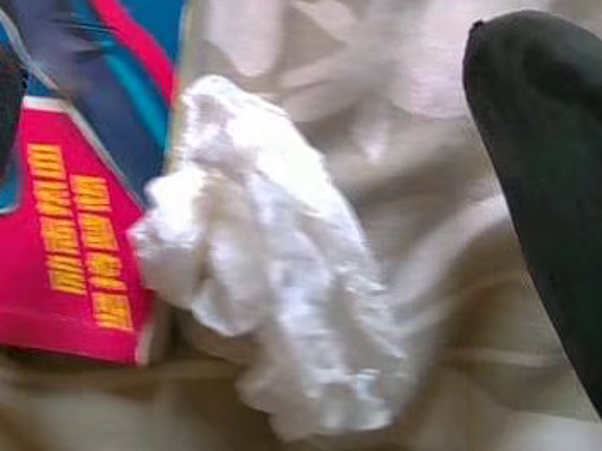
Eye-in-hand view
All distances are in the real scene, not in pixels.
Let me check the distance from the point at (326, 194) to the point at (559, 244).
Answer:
3.3 centimeters
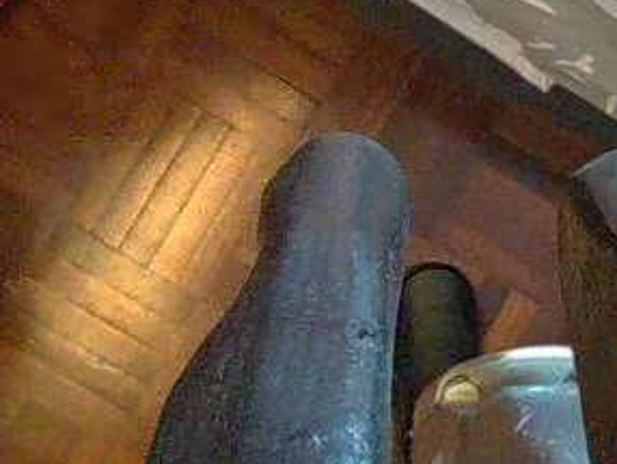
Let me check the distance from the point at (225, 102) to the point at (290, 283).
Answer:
58.2 centimeters
